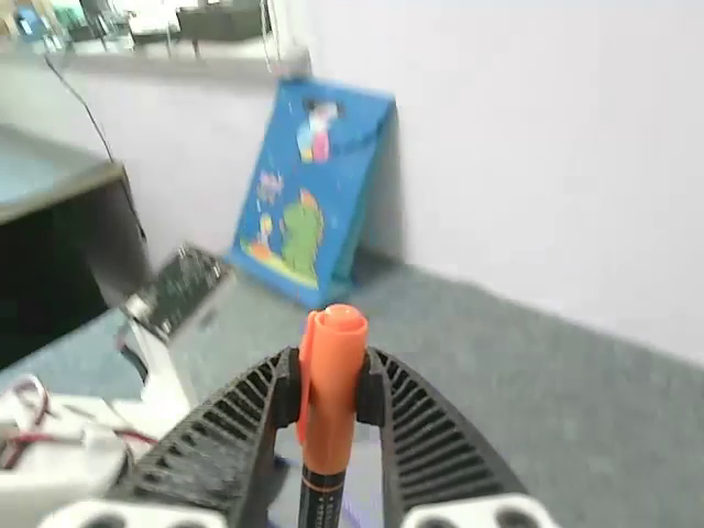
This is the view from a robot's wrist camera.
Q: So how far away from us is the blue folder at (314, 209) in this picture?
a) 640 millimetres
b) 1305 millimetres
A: a
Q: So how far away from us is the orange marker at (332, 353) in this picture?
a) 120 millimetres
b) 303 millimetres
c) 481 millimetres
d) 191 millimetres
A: a
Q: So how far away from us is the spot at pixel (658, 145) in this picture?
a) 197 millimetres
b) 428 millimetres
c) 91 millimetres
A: b
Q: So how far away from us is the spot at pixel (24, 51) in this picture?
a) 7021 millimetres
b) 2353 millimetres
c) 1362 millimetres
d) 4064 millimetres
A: c
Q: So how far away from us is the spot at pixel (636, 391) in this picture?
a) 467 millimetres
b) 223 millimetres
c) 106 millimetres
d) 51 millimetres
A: a
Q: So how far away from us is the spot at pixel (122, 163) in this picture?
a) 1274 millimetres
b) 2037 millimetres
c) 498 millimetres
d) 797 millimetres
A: a
